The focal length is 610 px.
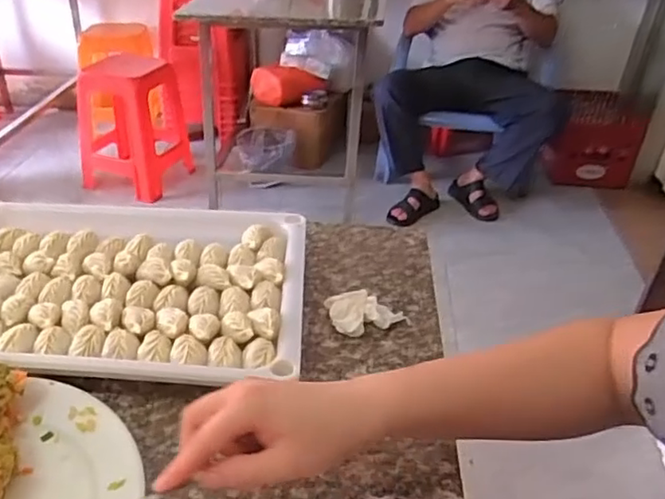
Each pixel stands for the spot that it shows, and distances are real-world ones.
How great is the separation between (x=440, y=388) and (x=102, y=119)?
2483 mm

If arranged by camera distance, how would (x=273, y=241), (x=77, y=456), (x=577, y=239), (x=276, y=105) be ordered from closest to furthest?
1. (x=77, y=456)
2. (x=273, y=241)
3. (x=577, y=239)
4. (x=276, y=105)

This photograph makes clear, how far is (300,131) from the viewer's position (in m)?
2.361

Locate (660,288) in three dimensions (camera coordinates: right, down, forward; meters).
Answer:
(0.765, 0.100, 1.566)

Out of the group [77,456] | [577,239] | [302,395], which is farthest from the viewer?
[577,239]

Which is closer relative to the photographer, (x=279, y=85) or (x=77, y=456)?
(x=77, y=456)

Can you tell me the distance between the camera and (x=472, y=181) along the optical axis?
236.2cm

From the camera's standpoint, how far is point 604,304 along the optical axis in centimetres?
199.5

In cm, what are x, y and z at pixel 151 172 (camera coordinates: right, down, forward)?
(-70.3, -29.6, 230.2)

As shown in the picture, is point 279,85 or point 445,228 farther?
point 279,85

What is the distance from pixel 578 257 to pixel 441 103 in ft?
2.290

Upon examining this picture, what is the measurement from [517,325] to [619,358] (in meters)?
1.450

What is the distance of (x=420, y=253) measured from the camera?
70.8cm

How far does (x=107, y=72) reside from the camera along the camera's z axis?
2.093 metres

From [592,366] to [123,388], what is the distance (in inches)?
14.29

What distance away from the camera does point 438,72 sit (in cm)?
241.2

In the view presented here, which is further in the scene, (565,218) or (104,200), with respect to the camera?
(104,200)

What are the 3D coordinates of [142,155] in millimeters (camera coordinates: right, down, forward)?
(-743, -366, 2313)

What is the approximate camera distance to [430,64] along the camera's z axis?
2423 millimetres

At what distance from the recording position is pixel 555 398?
1.463 feet

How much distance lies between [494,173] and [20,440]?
2.064 meters

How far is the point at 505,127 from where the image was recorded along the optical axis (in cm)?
218.2

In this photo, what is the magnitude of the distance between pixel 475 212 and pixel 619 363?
1885 mm
